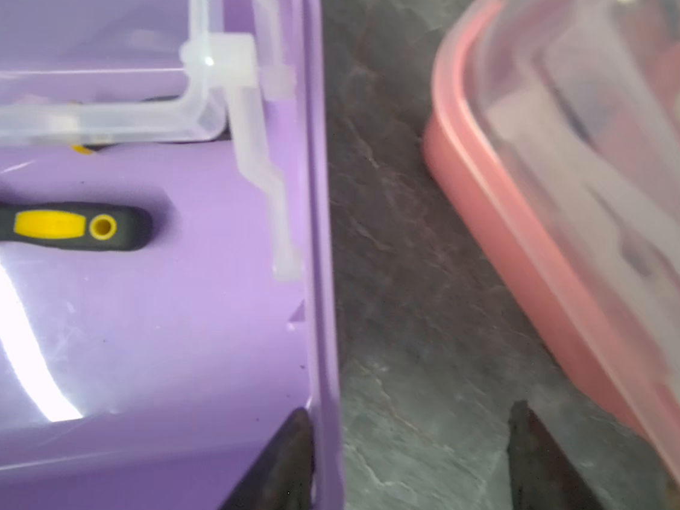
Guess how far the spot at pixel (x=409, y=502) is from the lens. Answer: 17.2 cm
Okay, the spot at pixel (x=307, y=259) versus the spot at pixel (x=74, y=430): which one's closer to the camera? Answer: the spot at pixel (x=307, y=259)
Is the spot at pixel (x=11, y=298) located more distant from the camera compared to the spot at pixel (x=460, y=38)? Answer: yes
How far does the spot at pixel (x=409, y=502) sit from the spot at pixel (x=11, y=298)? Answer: 16.5 cm
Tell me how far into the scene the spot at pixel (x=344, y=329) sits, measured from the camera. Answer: 17.0 cm
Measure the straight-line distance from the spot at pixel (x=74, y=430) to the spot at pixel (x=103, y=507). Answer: 2.9 cm
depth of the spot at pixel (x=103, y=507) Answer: 15.8 cm
